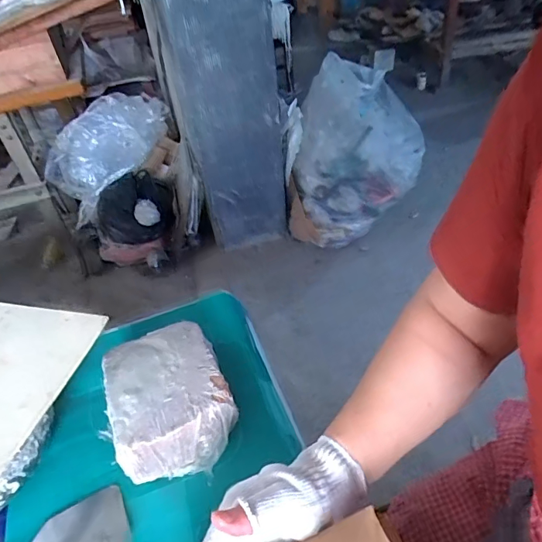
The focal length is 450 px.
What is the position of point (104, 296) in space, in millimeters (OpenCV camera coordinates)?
(-656, 99, 1794)

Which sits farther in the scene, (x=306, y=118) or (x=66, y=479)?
(x=306, y=118)

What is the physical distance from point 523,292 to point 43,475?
0.470m

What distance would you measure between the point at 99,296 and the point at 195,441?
58.76 inches

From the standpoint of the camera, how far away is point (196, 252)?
5.787 feet

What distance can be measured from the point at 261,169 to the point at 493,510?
130.0 centimetres

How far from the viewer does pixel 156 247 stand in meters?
1.758

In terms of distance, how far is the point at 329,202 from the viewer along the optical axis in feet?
4.938

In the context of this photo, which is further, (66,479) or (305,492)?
(66,479)

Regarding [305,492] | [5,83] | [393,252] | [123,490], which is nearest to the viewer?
[305,492]

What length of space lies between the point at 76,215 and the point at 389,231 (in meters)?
1.348

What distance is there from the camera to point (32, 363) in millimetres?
479

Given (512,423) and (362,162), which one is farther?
(362,162)

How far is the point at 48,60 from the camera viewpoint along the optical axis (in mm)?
1291

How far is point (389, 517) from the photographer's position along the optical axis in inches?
20.28

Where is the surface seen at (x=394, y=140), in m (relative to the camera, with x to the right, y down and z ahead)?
(0.414, -0.437, 1.520)

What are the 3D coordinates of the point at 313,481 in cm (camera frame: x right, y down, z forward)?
(3.3, 16.0, 34.4)

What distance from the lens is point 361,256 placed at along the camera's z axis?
162.4 centimetres

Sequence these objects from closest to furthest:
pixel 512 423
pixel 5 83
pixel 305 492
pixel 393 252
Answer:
pixel 305 492 → pixel 512 423 → pixel 5 83 → pixel 393 252

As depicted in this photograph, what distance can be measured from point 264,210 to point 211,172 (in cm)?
22.8

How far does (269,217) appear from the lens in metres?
1.624

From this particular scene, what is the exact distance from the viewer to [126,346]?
0.519m

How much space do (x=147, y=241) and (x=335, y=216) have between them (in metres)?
0.736
